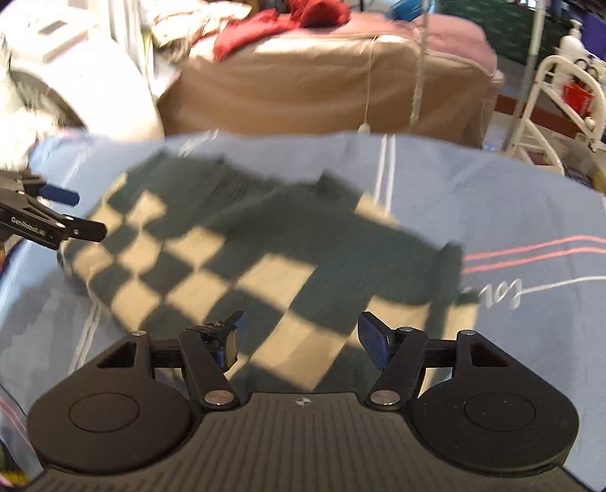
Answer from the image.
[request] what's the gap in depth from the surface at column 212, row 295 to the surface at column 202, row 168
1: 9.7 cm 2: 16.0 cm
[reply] 1
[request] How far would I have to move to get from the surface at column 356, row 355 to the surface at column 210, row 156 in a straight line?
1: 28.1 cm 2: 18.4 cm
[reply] 1
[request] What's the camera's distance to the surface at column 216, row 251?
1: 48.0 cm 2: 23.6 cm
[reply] 2
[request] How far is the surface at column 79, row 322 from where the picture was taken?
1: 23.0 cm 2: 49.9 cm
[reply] 1
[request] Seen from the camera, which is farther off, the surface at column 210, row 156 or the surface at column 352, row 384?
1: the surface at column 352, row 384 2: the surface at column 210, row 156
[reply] 2
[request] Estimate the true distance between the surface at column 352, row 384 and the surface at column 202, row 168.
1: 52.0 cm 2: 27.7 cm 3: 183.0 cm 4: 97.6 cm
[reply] 2
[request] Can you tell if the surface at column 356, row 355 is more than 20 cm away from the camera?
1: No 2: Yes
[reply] 1
